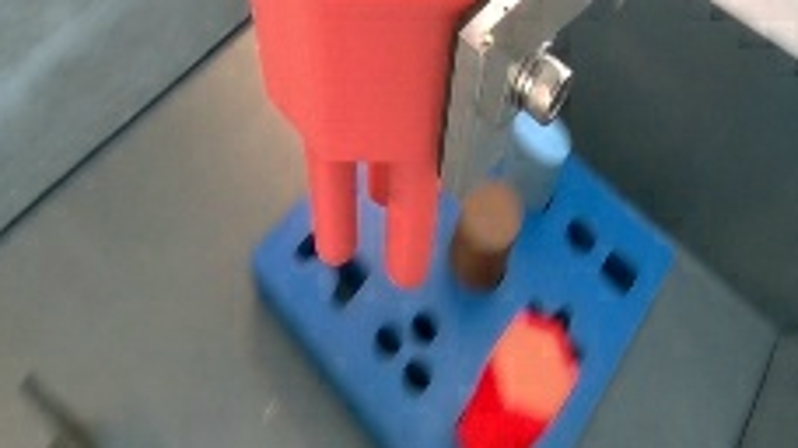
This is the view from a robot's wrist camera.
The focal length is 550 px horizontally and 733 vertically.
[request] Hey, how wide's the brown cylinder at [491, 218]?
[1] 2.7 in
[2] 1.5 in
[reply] [2]
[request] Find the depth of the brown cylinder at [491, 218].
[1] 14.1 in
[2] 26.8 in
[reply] [1]
